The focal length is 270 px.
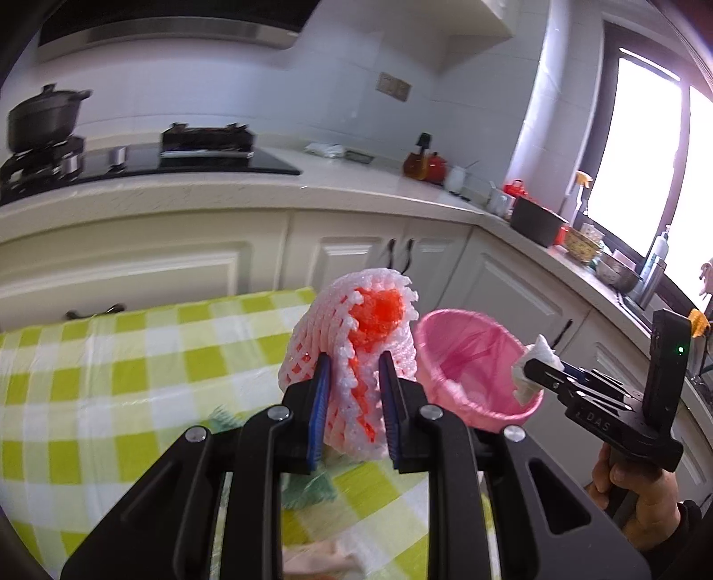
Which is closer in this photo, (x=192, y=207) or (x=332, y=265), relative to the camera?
(x=192, y=207)

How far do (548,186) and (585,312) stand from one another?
2.504 ft

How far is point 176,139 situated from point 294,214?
12.38 inches

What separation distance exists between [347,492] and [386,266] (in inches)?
20.49

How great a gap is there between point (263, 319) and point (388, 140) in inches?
40.49

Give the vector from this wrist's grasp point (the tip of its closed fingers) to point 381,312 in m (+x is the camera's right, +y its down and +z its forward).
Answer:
(0.013, -0.026, 0.004)

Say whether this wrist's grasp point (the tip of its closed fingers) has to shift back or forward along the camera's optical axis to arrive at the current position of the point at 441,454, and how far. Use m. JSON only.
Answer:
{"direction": "back", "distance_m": 0.070}

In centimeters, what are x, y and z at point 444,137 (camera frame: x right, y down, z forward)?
(39.5, -68.9, 103.0)

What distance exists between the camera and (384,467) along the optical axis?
27.0cm

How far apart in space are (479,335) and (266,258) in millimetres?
417

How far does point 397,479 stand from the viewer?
0.850 ft

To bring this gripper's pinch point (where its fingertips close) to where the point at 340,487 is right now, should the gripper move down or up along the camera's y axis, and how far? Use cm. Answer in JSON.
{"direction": "down", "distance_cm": 16.9}

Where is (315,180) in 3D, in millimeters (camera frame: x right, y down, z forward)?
(-70, -200, 453)

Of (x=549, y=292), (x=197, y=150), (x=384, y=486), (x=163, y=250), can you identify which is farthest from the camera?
(x=549, y=292)

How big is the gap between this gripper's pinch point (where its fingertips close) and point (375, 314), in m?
0.027

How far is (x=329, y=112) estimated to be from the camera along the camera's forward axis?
0.877 meters

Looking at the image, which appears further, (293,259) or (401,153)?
(401,153)

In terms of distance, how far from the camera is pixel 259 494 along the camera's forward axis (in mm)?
47

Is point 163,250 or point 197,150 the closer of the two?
point 163,250

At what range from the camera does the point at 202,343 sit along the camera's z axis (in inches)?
13.50

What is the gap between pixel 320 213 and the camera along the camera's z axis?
47.8cm

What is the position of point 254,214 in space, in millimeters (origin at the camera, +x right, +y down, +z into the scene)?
(-160, -126, 403)

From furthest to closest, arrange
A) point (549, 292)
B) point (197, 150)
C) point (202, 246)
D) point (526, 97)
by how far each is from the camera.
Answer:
point (526, 97), point (549, 292), point (197, 150), point (202, 246)

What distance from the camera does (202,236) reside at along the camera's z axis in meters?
0.374

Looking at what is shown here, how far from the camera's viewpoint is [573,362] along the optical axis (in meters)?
0.565

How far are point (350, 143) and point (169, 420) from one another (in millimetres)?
1099

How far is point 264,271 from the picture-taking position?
19.10 inches
